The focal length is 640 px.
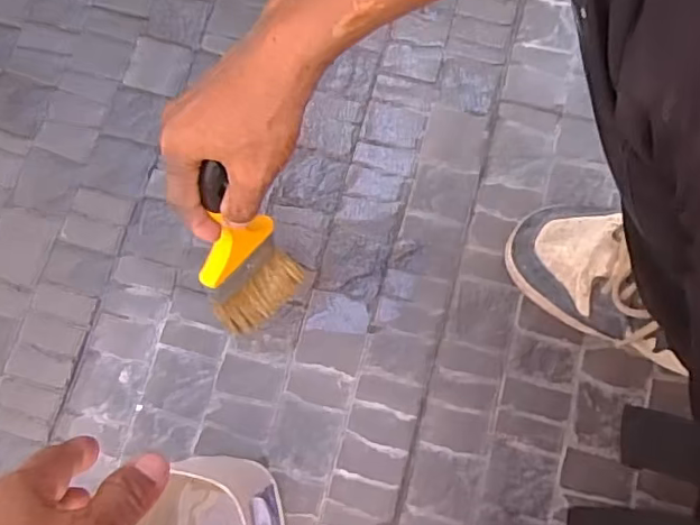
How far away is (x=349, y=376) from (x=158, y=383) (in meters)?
0.171

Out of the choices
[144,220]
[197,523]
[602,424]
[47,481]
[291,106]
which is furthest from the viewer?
[144,220]

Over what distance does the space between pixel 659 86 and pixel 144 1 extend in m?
0.592

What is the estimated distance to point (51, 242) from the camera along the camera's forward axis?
23.98 inches

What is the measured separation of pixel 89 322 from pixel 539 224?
41.4 centimetres

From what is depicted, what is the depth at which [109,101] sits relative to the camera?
0.641 meters

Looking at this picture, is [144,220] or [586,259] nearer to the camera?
[586,259]

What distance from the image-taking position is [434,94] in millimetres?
636

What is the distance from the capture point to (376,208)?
0.608 m

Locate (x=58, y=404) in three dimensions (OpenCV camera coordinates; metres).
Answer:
(-0.260, 0.127, 0.573)

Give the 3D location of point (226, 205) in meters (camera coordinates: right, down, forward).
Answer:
(-0.078, -0.036, 0.403)

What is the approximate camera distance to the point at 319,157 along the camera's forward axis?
0.622 metres

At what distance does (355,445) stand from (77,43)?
1.609 ft

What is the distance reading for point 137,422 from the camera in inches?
22.31

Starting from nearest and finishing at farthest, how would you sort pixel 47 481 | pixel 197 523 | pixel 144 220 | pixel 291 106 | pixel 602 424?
pixel 47 481 < pixel 291 106 < pixel 197 523 < pixel 602 424 < pixel 144 220

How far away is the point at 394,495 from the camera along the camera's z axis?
54.3 cm

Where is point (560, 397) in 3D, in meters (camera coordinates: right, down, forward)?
(0.184, 0.118, 0.560)

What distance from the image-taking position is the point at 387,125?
62.9 centimetres

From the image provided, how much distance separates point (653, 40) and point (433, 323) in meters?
0.387

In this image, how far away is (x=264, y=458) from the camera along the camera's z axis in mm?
555

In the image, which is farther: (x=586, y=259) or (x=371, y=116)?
(x=371, y=116)

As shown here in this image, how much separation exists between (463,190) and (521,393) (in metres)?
0.194
